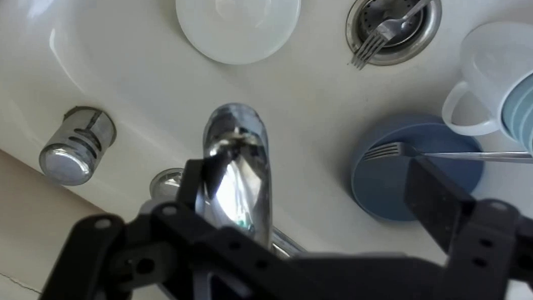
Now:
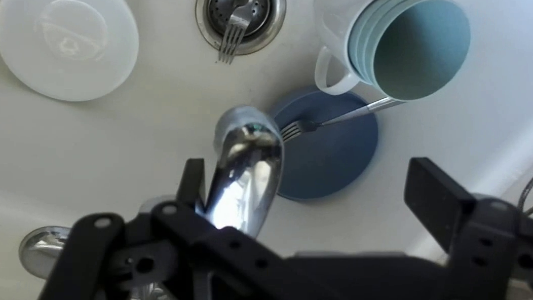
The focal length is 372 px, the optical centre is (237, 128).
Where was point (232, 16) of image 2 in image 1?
[380, 26]
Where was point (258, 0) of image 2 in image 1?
[410, 18]
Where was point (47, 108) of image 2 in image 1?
[193, 59]
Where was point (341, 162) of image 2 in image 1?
hidden
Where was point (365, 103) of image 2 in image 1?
[479, 149]
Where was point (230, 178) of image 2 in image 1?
moved
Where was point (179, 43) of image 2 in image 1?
[322, 35]
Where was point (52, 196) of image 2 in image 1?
[174, 139]
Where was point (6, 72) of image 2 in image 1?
[173, 17]
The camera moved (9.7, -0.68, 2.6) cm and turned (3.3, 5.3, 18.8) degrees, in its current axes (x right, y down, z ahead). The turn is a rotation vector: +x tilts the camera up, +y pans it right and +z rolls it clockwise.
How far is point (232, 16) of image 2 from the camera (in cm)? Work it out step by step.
Same point in image 1: (380, 26)
Lens distortion: small
Corrected for the turn = (380, 26) rotated by (-3.3, -5.3, -18.8) degrees = (305, 17)
Shift in x = 305 - 232 = 73 px
Pixels from centre = 305 - 237 = 68 px
Depth = (focal length · move right - pixels from centre · move ahead) / shift = (372 · 9.7 - 68 · 2.6) / 73 = (3608.4 - 176.8) / 73 = 3431.6 / 73 = 47.0 cm
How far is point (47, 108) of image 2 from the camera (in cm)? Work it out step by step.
Same point in image 1: (193, 59)
Lens distortion: small
Corrected for the turn = (193, 59) rotated by (-3.3, -5.3, -18.8) degrees = (142, 103)
Shift in x = 142 - 47 = 95 px
Pixels from centre = 142 - 237 = -95 px
Depth = (focal length · move right - pixels from centre · move ahead) / shift = (372 · 9.7 - (-95) · 2.6) / 95 = (3608.4 - (-247)) / 95 = 3855.4 / 95 = 40.6 cm
